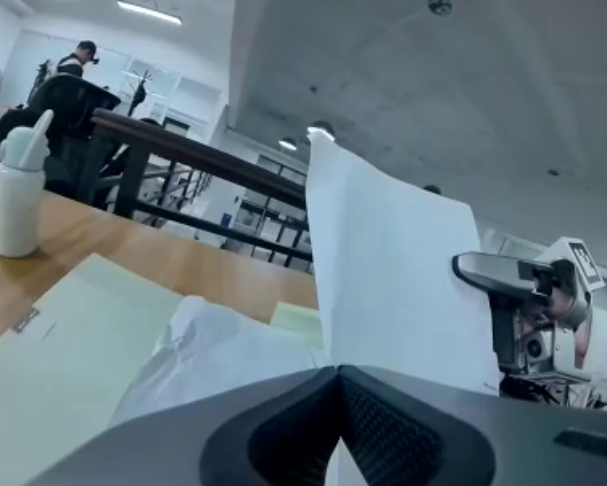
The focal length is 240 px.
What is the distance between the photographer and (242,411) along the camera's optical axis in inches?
2.65

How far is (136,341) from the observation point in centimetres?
23.6

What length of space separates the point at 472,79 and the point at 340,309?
4.132m

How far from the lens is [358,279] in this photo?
15.9cm

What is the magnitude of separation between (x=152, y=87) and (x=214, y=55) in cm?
129.2

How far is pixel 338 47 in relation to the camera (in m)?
3.080

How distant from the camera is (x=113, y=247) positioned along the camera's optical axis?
0.438 meters

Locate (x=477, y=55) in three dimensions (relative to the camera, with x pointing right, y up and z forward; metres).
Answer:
(2.114, 2.423, 2.190)

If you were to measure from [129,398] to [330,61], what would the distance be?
451.1 cm

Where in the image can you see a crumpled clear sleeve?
(216,343)

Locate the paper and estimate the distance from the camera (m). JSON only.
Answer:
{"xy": [385, 264], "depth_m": 0.175}

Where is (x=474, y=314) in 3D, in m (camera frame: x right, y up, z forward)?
(0.147, -0.062, 0.176)

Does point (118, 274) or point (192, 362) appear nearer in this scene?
point (192, 362)

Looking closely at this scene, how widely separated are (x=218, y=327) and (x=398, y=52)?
13.076 ft

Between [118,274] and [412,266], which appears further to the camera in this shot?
[118,274]

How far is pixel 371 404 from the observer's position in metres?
0.076

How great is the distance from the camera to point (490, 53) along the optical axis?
2051 mm

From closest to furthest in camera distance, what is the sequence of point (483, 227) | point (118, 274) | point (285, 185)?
1. point (118, 274)
2. point (285, 185)
3. point (483, 227)

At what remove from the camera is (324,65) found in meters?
3.544
